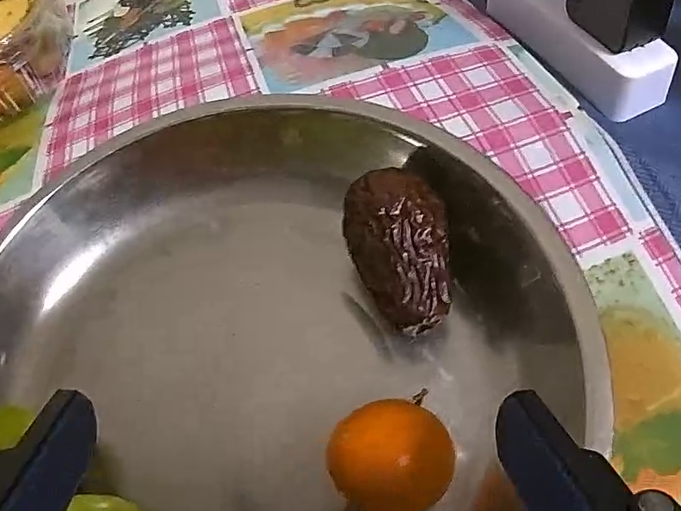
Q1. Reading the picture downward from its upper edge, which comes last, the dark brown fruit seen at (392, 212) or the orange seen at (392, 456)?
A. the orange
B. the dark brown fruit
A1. A.

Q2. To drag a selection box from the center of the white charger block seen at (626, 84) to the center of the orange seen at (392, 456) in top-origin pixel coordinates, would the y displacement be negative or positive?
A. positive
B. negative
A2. A.

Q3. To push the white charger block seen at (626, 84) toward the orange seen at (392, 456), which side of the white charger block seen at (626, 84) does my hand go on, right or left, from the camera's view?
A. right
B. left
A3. A.

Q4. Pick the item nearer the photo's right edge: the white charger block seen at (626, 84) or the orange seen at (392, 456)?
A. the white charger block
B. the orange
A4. A.

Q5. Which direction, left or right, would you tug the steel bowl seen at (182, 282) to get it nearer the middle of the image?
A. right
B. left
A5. A.

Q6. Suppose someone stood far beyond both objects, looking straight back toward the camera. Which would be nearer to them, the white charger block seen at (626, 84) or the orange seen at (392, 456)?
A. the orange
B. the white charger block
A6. B.

